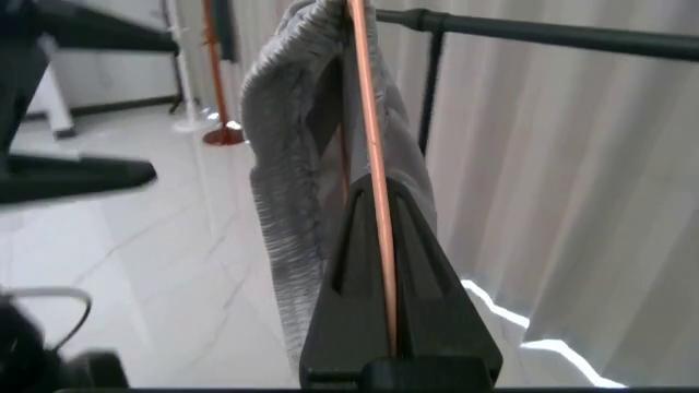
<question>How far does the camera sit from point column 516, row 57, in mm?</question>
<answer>Around 1085 mm.</answer>
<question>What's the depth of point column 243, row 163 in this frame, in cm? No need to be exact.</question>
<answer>I'd estimate 249 cm.</answer>
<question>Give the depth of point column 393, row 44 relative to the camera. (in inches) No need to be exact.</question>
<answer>56 in.</answer>
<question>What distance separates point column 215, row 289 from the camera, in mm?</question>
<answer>It's roughly 1504 mm from the lens.</answer>
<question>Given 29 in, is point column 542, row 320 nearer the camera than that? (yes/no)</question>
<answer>No.</answer>
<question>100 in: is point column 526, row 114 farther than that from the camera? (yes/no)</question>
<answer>No.</answer>
